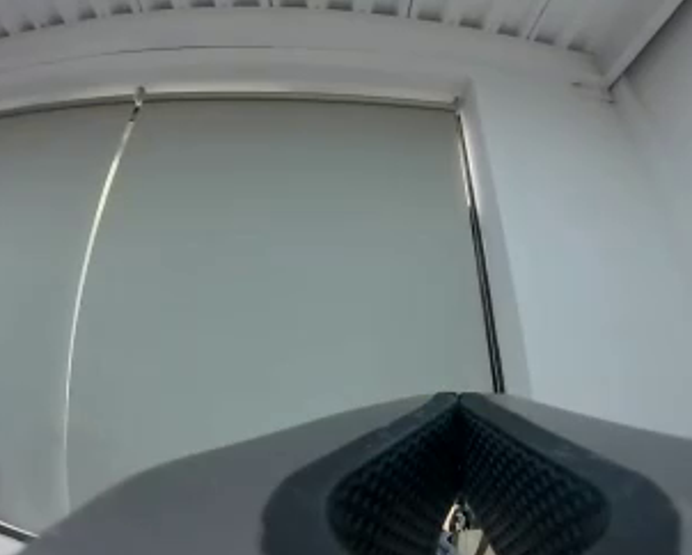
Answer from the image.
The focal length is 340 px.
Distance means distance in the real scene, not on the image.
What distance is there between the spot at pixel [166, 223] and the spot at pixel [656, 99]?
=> distance from the spot at pixel [166, 223] to the spot at pixel [656, 99] is roughly 2.59 m
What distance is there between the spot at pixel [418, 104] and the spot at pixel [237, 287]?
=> distance from the spot at pixel [418, 104] to the spot at pixel [237, 287] is roughly 1.27 m
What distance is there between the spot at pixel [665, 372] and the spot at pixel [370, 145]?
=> distance from the spot at pixel [665, 372] to the spot at pixel [370, 145] is roughly 1.74 m
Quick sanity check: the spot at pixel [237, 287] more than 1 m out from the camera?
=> yes
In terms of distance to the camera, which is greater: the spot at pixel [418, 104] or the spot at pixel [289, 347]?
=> Looking at the spot at pixel [418, 104] and the spot at pixel [289, 347], the one further back is the spot at pixel [418, 104].
